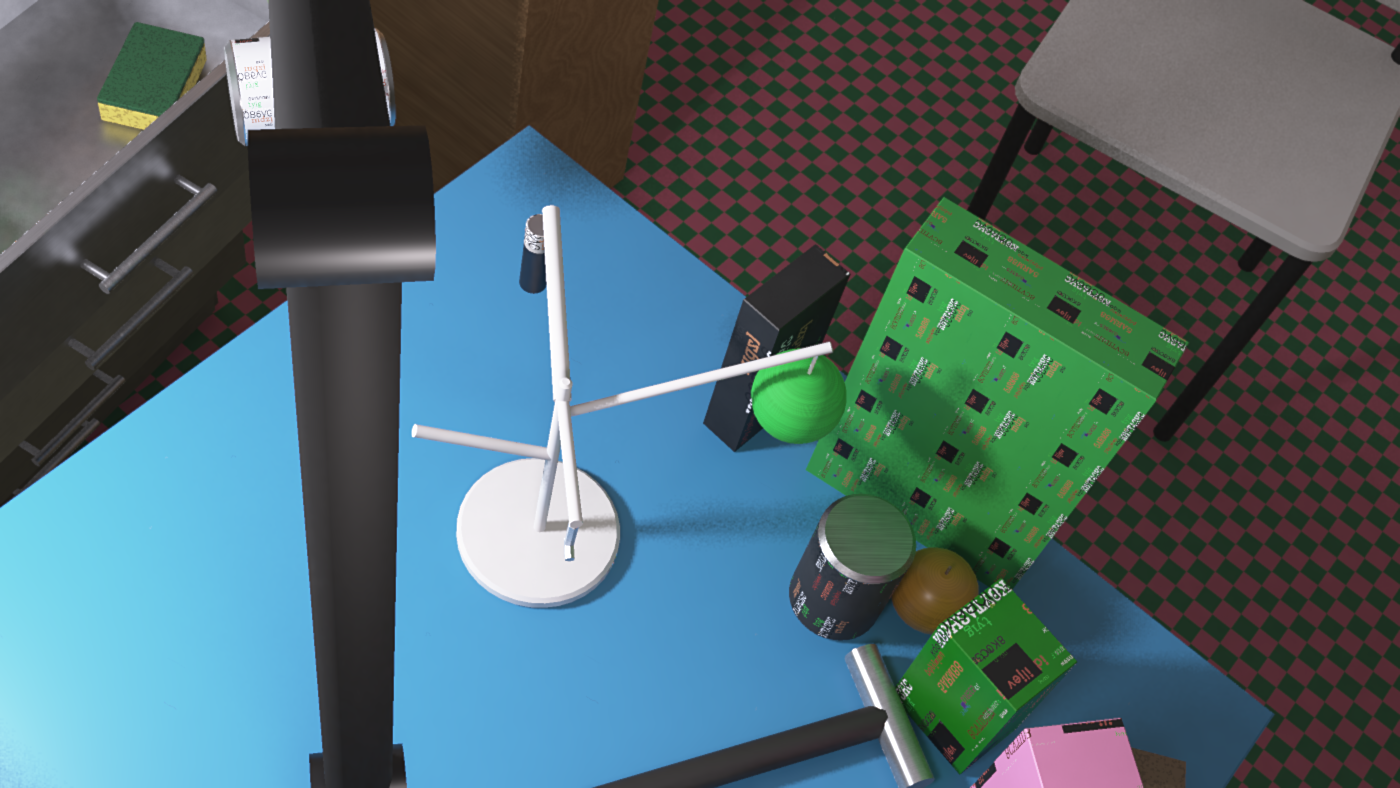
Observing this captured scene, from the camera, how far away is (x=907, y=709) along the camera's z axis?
1.229 m

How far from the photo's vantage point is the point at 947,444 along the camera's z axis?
120.5 centimetres

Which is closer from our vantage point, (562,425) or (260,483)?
(562,425)

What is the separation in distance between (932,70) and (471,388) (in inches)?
60.39

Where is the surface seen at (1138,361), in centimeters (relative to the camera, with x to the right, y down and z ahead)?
(28.9, -2.1, 106.5)

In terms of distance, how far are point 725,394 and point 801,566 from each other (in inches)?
6.08

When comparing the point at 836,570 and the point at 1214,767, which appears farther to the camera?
the point at 1214,767

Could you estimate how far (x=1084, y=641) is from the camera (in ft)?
4.240

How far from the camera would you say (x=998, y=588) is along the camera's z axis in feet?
3.787

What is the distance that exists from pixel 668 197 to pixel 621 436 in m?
1.136

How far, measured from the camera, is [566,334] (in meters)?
1.110

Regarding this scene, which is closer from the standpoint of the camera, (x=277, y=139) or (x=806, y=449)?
(x=277, y=139)

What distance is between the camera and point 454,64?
6.644 feet

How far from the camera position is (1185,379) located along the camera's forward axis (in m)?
2.390

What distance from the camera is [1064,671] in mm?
1128

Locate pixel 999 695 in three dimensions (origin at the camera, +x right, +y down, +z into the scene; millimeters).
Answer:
(206, 207, 1113)

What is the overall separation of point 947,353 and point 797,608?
24.7 cm

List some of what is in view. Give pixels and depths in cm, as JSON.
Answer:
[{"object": "can", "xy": [851, 566], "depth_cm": 116.7}, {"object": "battery", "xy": [533, 257], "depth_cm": 117.5}]
